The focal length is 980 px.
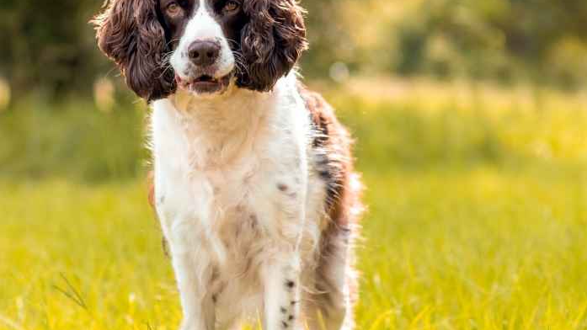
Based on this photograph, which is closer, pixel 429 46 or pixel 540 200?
pixel 540 200

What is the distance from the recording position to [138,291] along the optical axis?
13.4 ft

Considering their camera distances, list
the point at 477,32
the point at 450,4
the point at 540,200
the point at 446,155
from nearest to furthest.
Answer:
the point at 540,200
the point at 446,155
the point at 477,32
the point at 450,4

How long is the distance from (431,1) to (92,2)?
11.8 m

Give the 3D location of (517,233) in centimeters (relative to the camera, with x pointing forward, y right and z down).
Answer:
(544, 122, 37)

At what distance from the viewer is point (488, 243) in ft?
16.6

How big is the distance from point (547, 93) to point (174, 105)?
43.8 ft

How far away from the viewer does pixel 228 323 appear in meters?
3.43

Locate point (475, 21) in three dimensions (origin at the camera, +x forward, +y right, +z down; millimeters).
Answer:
(19522, 3608, -2855)

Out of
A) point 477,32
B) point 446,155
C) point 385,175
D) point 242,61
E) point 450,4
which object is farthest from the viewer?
point 450,4

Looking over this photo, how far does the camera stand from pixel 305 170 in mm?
3227

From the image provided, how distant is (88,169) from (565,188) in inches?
168

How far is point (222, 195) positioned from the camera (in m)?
3.12

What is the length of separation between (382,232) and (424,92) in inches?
611

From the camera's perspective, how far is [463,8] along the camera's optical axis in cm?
2088

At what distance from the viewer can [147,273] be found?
4.49m

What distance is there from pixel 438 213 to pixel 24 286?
288 centimetres

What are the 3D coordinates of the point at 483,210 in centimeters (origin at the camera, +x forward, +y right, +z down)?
(642, 123, 29)

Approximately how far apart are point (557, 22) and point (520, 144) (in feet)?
51.4

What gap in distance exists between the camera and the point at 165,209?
10.5 feet

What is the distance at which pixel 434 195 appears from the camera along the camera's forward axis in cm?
710

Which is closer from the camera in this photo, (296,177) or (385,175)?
(296,177)
